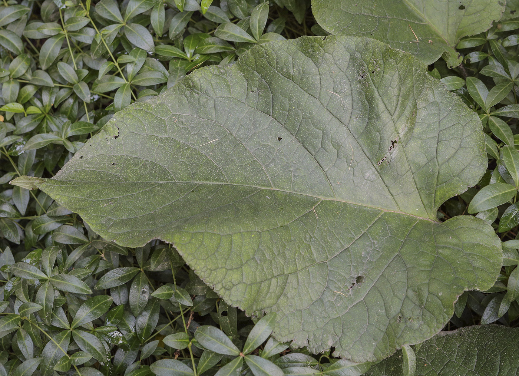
[request] Which is nearer to the camera, would you say: the midrib of leaf at x=218, y=182 or the thin green stem at x=67, y=40?
[reply] midrib of leaf
[request] So how far away from us is the small leaf at x=491, y=197 in this picture, in cm? Digits only.
[reply] 29.8
[request] What's the depth of the surface at x=480, y=0 in this frame, in cm? Digits only.
[reply] 34.5
[request] what depth is the surface at x=377, y=10 at
Give it in cm. Digits only.
[reply] 34.2
[request] Between the thin green stem at x=67, y=40 and the midrib of leaf at x=218, y=182, how far is it, in cm? Digits only.
[reply] 18.7
[request] Determine whether the surface at x=391, y=288 is positioned farther from the camera than the surface at x=387, y=4. Yes or no?
[reply] no
